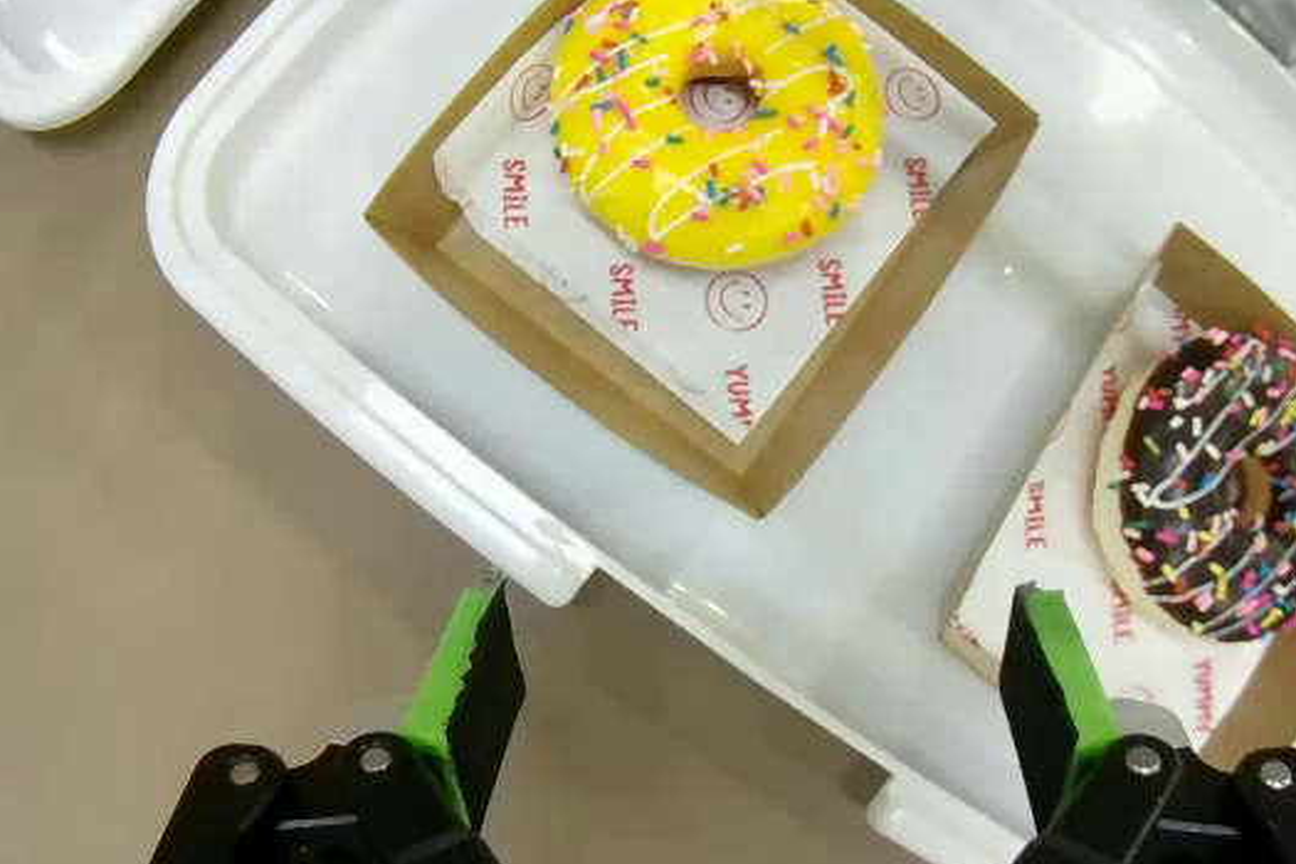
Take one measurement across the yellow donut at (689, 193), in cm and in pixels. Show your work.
True span ≈ 9.1 cm
Edge pixels: (554, 111), (882, 111)
Span in the image = 882 - 554 = 328 px
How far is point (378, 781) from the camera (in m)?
0.092
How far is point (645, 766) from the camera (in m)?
0.234
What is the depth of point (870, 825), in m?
0.237
